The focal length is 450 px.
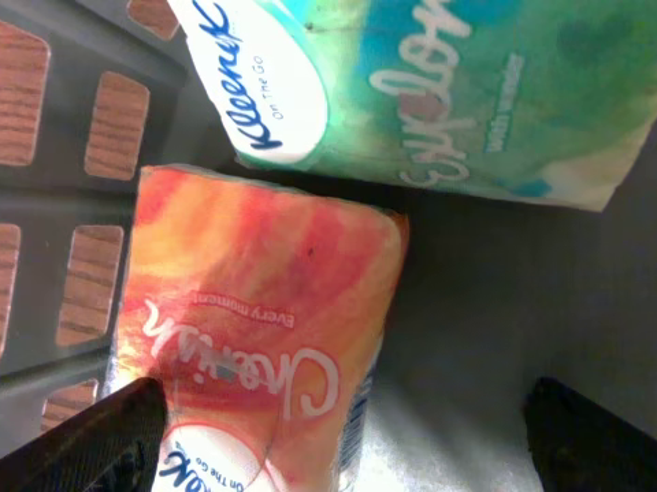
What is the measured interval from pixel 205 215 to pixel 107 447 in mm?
44

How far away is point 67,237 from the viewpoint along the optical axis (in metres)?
0.087

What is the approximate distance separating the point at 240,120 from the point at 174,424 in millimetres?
59

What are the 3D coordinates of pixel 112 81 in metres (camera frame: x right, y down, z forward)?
(-0.042, -0.032, 0.087)

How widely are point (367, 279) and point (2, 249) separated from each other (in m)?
0.063

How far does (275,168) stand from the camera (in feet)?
0.301

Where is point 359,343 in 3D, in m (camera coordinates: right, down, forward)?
(0.006, 0.018, 0.081)

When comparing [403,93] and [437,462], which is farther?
[437,462]

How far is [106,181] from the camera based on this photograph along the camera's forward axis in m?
0.092

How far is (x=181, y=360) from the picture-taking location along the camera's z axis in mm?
85

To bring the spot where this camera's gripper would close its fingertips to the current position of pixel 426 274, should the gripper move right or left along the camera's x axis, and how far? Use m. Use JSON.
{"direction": "right", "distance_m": 0.019}

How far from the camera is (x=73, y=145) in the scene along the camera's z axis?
0.083 meters

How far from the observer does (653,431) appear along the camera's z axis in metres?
0.083

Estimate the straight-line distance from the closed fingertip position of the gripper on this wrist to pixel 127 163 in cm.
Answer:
6.8

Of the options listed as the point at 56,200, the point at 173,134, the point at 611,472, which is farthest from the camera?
the point at 173,134

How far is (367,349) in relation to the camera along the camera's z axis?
83 mm

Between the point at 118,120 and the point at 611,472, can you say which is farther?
the point at 118,120

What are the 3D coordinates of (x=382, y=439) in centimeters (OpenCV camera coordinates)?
(1.2, 4.3, 9.8)

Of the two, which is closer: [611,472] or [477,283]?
[611,472]

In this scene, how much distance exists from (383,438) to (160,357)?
51mm

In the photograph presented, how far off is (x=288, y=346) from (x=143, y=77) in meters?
0.063

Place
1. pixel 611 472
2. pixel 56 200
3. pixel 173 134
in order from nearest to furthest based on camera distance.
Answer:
pixel 611 472, pixel 56 200, pixel 173 134

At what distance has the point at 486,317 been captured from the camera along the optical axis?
0.091 meters

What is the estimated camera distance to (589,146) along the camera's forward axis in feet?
0.207

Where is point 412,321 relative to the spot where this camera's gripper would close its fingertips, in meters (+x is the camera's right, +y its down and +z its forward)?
(0.016, -0.017, 0.000)
